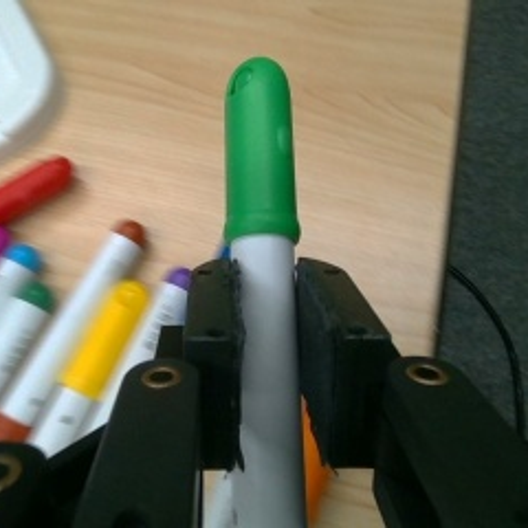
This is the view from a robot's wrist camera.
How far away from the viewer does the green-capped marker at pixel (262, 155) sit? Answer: 11.4 cm.
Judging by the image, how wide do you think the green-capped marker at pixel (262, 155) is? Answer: 1.7 cm.
